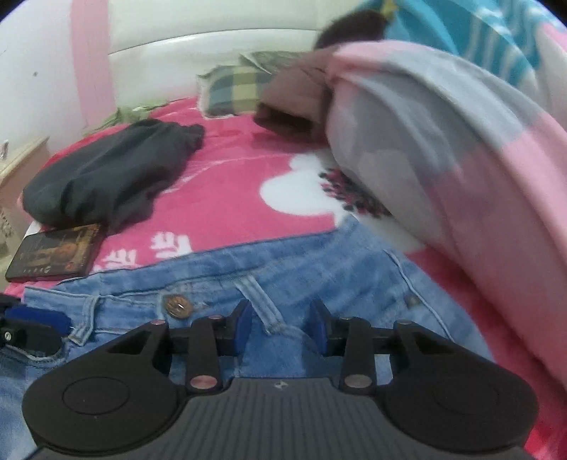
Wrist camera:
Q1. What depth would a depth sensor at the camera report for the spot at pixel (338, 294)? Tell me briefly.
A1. About 0.163 m.

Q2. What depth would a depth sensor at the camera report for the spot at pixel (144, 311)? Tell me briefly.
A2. About 0.157 m.

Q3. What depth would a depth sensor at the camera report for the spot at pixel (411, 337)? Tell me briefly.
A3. About 0.076 m.

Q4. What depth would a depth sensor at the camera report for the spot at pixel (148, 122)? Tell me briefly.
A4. About 0.377 m.

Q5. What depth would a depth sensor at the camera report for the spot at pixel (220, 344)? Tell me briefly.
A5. About 0.093 m.

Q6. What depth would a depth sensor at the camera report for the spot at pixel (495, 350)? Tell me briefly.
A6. About 0.145 m.

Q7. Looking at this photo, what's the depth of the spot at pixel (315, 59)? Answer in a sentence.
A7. It's 0.337 m away.

